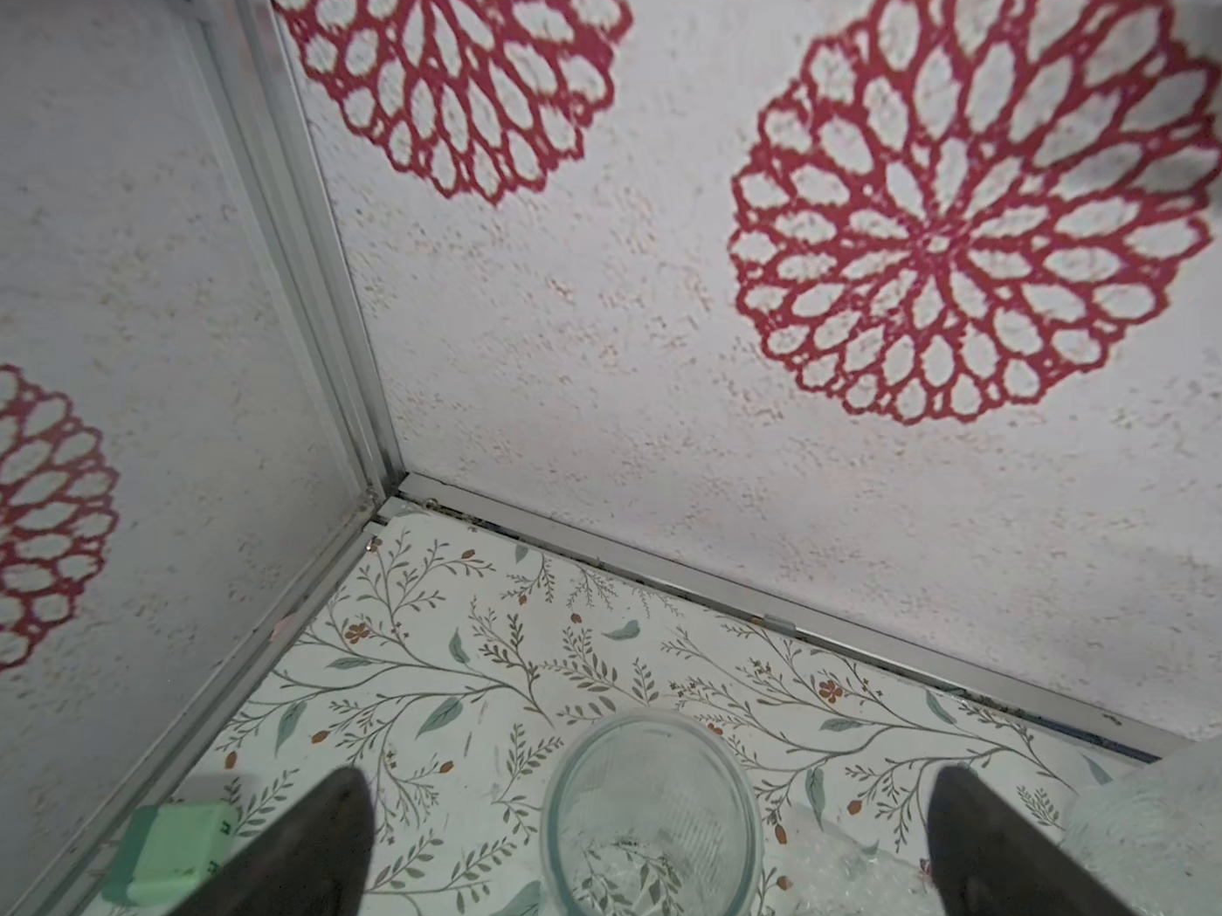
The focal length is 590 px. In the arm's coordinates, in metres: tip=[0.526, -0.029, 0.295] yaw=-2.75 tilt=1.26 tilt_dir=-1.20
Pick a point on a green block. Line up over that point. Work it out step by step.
Green block: pixel (177, 843)
Going straight down, the gripper lands: below the image
Offset right in the image ≈ -0.233 m
Offset up in the image ≈ 0.054 m
Image right, in the arm's axes = (cos(yaw), sin(yaw)) = (cos(-2.75), sin(-2.75)) = (-0.924, -0.382)
Image up, in the arm's axes = (-sin(yaw), cos(yaw)) = (0.382, -0.924)
Move = offset right × image right + offset up × image up = -0.233 × (-0.924, -0.382) + 0.054 × (0.382, -0.924) = (0.236, 0.039) m
New position = tip + move = (0.526, -0.029) + (0.236, 0.039) = (0.762, 0.010) m
Distance to move = √(0.236² + 0.039²) = 0.239 m
Lined up before moving (within 0.02 m)? 0.239 ≥ 0.02, so no
